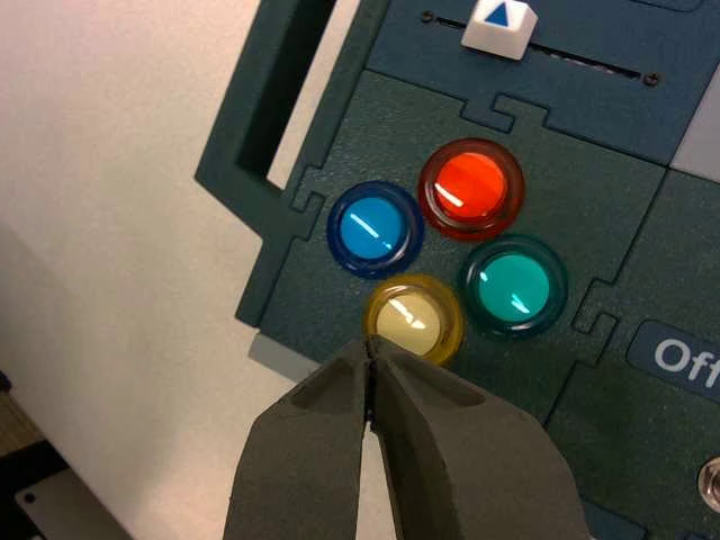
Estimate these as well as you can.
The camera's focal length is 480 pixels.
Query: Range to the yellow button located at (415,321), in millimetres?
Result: ~151 millimetres.
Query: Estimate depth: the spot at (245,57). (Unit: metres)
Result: ~0.17 metres.
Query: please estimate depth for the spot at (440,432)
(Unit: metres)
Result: ~0.08 metres.
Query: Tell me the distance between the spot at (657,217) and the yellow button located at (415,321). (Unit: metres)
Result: ~0.08 metres.
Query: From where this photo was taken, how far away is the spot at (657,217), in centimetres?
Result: ~14 centimetres.
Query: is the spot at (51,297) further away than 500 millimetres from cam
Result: No.
